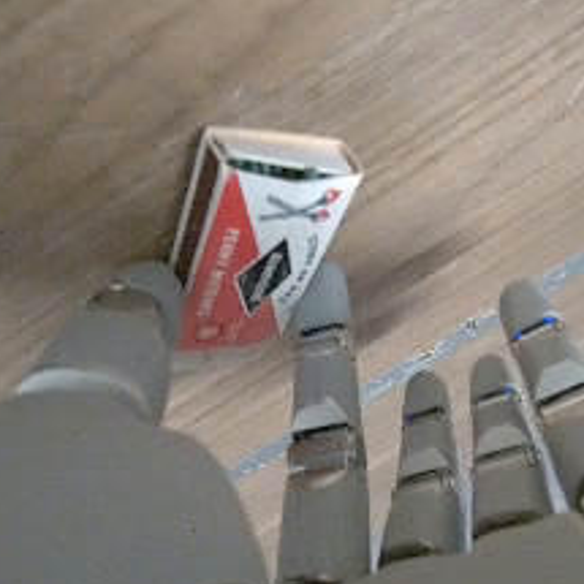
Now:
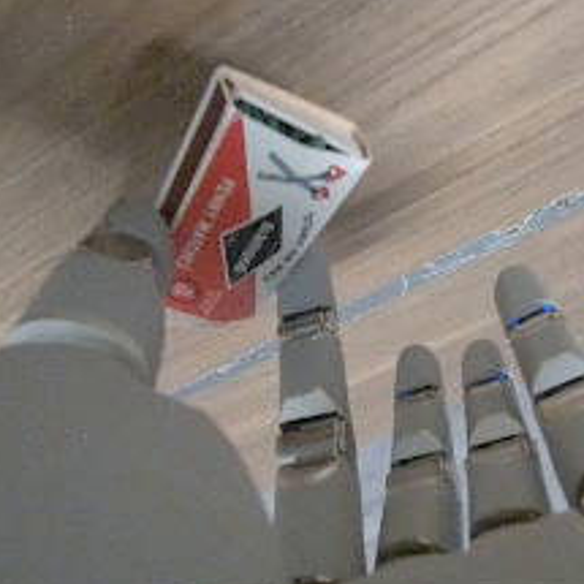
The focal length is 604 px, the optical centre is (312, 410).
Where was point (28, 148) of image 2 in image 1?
out of view
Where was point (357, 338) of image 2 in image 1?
hidden
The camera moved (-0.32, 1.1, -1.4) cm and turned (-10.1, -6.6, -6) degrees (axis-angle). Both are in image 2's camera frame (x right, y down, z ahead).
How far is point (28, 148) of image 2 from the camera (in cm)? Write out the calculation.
In image 1: out of view, so can't triangulate
Depth by eye ≈ 14.7 cm
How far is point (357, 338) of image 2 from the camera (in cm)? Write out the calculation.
In image 1: hidden, so can't triangulate
Depth by eye ≈ 31.7 cm
